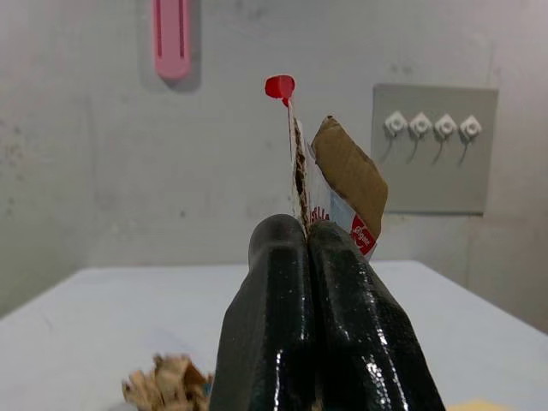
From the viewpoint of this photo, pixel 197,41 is 76 centimeters away.
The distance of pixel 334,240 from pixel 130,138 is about 83 centimeters.
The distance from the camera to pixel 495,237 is 87 centimeters.
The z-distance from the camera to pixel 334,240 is 8 centimeters.
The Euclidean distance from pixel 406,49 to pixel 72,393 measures 88 centimeters.
